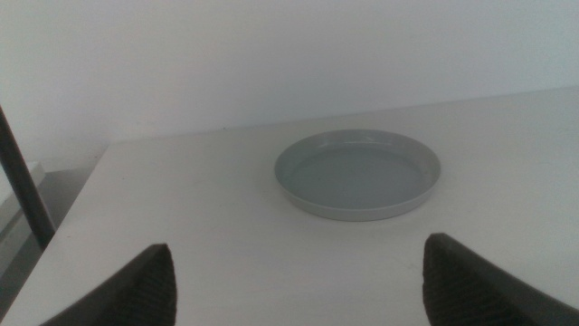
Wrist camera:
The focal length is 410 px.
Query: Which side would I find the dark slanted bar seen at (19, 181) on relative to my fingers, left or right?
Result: left
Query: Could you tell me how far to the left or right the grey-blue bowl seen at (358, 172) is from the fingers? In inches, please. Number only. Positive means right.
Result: +3.1
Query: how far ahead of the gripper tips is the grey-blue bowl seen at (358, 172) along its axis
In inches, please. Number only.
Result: 14.0
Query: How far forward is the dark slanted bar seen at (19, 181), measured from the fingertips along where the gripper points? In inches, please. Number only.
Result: 10.4
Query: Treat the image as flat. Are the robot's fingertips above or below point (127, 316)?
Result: above
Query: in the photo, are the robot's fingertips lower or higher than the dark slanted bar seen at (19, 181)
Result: lower
